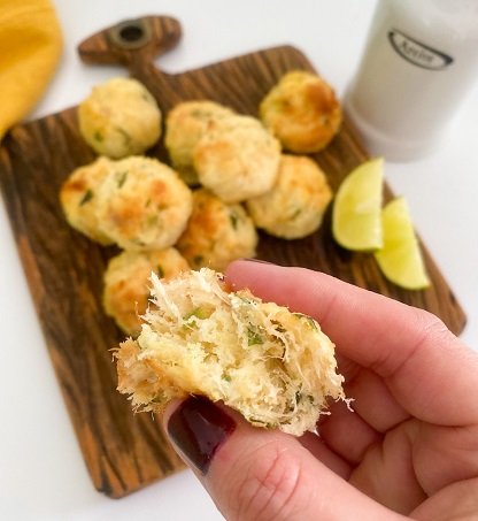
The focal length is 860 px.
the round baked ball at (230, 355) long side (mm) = 43
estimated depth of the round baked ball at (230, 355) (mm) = 169
